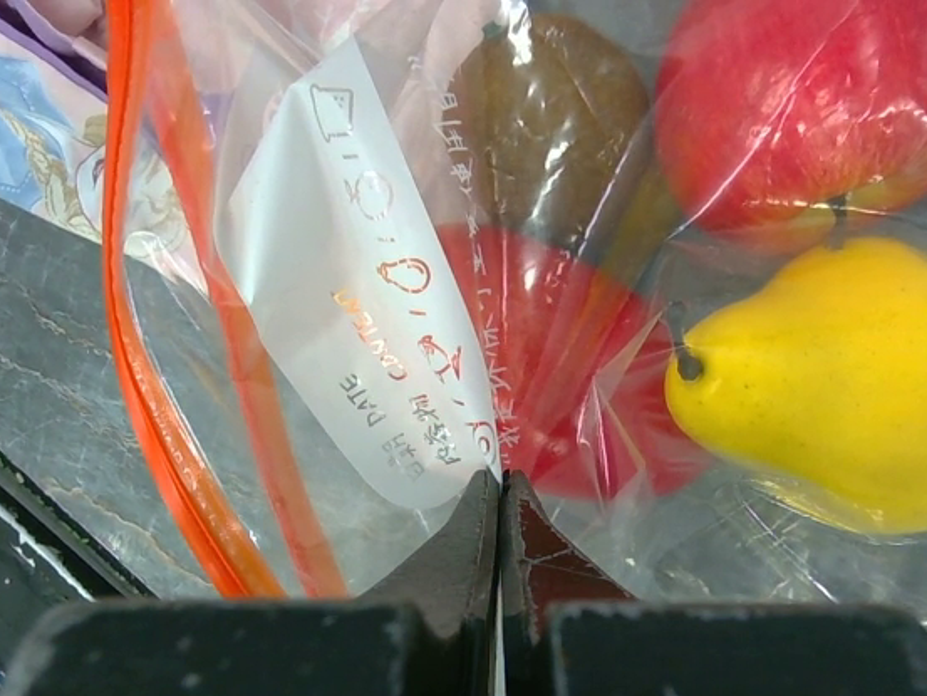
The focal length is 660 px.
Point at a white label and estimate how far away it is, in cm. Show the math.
Pixel: (327, 238)
Endpoints: (275, 115), (436, 504)
Apparent size = √((436 - 275)² + (504 - 115)²) = 421 px
Real size ≈ 8.9 cm
Depth = focal length · real size / apparent size = 660 · 8.9 / 421 = 14.0 cm
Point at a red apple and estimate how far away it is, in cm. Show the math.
Pixel: (577, 348)
Endpoints: (544, 244), (615, 493)
Apparent size = √((615 - 544)² + (493 - 244)²) = 259 px
Real size ≈ 8.2 cm
Depth = focal length · real size / apparent size = 660 · 8.2 / 259 = 20.9 cm
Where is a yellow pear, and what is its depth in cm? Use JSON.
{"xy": [867, 381], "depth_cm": 14.6}
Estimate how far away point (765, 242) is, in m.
0.174
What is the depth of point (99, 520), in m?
0.282
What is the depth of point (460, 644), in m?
0.042
